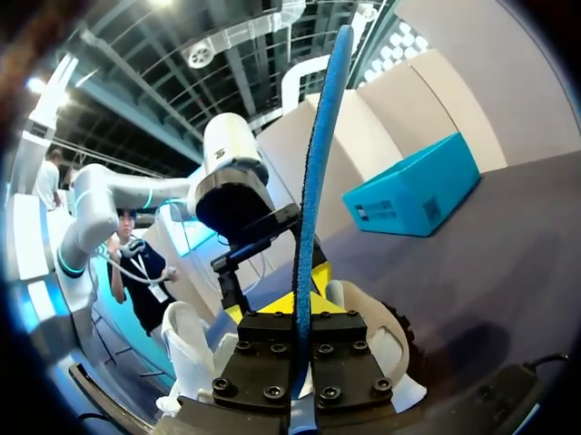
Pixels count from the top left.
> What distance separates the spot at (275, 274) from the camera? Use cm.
82.4 cm.
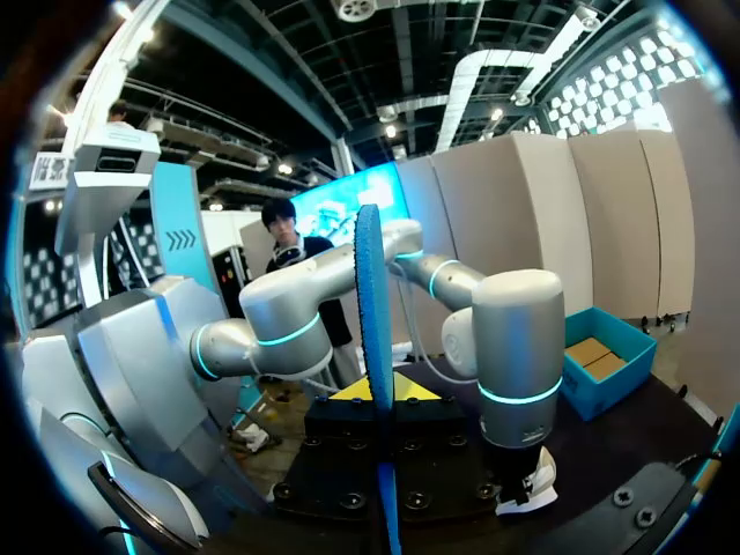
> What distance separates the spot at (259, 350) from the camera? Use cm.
35.9 cm.
